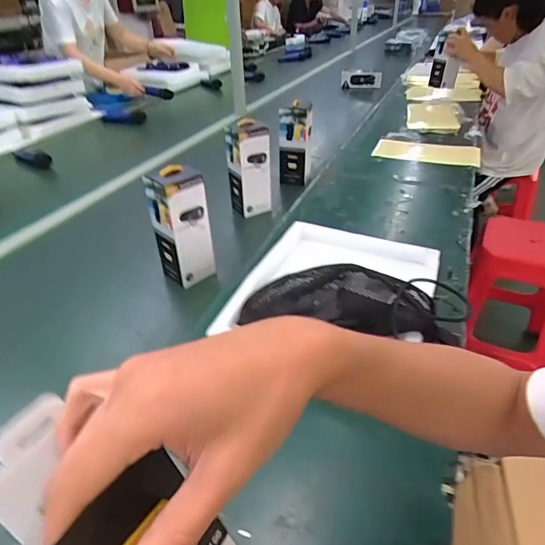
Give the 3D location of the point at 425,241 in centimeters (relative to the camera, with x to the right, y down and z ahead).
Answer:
(32.7, -6.6, 89.5)

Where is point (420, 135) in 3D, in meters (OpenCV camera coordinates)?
(0.521, -0.484, 1.475)

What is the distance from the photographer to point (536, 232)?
1383mm

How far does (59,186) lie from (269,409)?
141.4 cm

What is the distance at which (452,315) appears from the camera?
0.703 meters

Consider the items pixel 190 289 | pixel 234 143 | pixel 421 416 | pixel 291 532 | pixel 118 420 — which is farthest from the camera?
pixel 234 143

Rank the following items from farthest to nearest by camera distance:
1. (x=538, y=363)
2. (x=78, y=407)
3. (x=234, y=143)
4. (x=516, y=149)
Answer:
(x=516, y=149)
(x=538, y=363)
(x=234, y=143)
(x=78, y=407)

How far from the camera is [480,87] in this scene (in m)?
2.197

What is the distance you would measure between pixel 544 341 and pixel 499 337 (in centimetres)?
37.5

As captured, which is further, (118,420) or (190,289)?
(190,289)

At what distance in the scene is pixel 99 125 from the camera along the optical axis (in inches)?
74.22

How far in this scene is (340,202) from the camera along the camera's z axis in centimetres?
103.4

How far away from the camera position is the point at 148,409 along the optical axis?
171 millimetres

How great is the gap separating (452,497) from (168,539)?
0.386 metres

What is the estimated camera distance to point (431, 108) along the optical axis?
6.237ft

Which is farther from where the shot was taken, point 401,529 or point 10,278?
point 10,278

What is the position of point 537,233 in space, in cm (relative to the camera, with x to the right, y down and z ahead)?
(87.5, -13.0, 138.1)

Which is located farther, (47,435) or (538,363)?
(538,363)

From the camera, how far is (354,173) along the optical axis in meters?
1.172

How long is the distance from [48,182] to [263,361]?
1.383 meters

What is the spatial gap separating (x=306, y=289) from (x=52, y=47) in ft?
7.584

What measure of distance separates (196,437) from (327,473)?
1.104ft

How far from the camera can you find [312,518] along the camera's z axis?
1.419 feet
